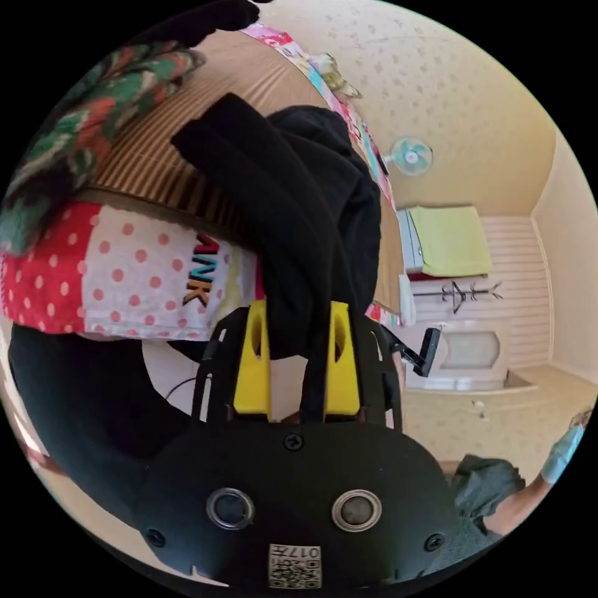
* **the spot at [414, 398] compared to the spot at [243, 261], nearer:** The spot at [243, 261].
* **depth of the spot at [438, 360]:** 181.9 cm.
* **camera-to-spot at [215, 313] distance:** 15.5 cm.
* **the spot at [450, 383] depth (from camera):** 165.7 cm.
